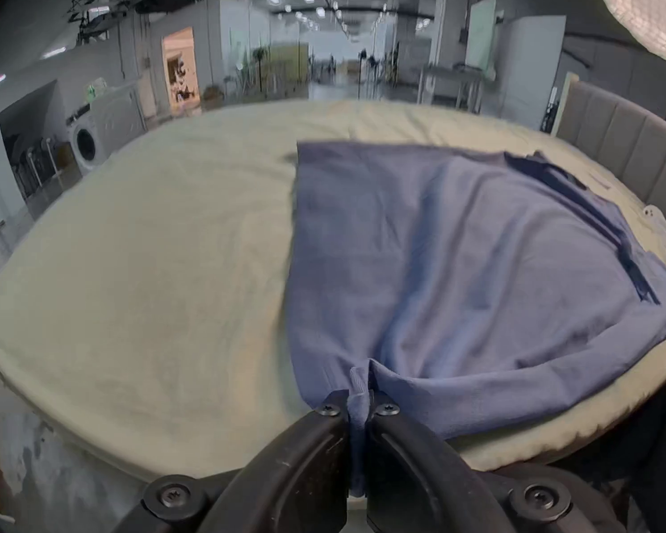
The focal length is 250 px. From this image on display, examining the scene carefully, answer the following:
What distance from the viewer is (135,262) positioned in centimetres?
21.3

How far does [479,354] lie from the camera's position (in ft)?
0.450

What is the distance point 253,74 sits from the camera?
4.642 m

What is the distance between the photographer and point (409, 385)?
106 mm

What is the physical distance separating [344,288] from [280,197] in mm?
155

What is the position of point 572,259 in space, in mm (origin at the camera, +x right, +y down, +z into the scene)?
(268, -13, 201)

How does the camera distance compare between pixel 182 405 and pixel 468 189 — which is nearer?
pixel 182 405

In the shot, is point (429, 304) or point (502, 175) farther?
point (502, 175)

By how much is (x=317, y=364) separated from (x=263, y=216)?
0.169 m

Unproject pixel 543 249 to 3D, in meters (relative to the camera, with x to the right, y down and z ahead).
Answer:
(0.226, -0.023, 0.212)

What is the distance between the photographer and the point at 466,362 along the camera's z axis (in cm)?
13.3

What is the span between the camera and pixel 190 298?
0.590ft

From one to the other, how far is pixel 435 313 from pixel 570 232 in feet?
0.884

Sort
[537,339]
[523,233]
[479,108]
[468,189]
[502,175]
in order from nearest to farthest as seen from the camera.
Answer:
[537,339], [523,233], [468,189], [502,175], [479,108]

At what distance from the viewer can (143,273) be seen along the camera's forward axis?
202 mm

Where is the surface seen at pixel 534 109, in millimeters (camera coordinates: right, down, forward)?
(2188, -1835, 1890)

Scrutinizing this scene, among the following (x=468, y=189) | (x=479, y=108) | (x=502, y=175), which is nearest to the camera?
(x=468, y=189)

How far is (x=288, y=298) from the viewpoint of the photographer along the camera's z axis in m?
0.175

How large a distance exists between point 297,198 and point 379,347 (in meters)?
0.190

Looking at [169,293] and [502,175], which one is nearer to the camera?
[169,293]

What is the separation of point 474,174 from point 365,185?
6.89 inches

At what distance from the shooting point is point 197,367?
0.140 meters

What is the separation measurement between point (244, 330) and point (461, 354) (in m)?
0.140
